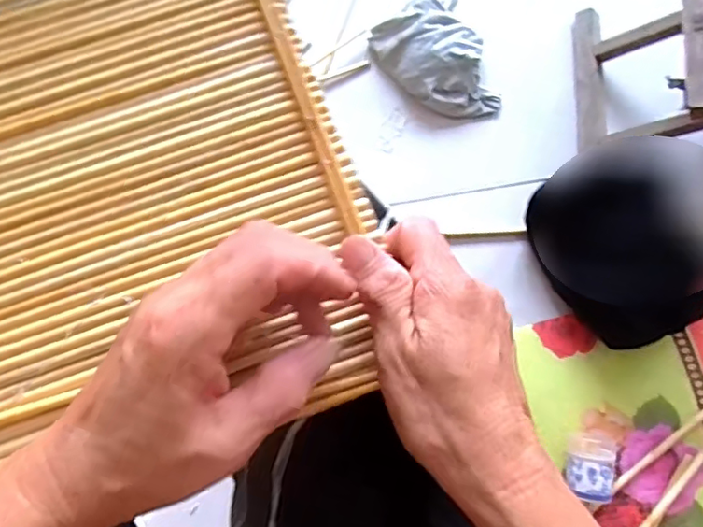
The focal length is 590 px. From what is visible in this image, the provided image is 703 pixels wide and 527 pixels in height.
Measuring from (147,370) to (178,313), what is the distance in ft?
0.078

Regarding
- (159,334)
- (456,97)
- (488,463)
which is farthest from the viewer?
(456,97)

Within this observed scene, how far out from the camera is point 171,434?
22.3cm

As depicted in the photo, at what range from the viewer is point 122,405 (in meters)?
0.223

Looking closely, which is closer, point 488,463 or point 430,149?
point 488,463

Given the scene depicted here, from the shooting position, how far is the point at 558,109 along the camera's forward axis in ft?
2.632

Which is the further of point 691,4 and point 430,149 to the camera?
point 430,149

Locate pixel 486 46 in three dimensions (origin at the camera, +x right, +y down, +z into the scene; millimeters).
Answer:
(189, -303, 822)

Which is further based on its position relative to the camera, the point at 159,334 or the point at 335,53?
the point at 335,53

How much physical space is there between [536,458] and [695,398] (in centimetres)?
58.2

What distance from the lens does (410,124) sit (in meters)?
0.807

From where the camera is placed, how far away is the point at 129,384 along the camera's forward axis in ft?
0.732

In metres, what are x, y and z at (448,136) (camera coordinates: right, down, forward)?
(0.133, -0.174, 0.814)

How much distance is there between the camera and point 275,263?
8.96 inches

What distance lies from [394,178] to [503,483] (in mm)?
580

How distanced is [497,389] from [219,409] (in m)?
0.118

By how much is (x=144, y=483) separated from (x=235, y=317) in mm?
71

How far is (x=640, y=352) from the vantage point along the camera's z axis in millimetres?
736

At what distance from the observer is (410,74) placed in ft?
2.594

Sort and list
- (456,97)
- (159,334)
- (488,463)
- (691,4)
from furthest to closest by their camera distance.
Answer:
1. (456,97)
2. (691,4)
3. (488,463)
4. (159,334)

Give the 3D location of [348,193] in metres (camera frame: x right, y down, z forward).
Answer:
(-0.001, -0.035, 0.301)

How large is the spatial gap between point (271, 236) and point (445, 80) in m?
0.617

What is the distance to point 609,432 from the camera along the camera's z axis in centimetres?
70.6
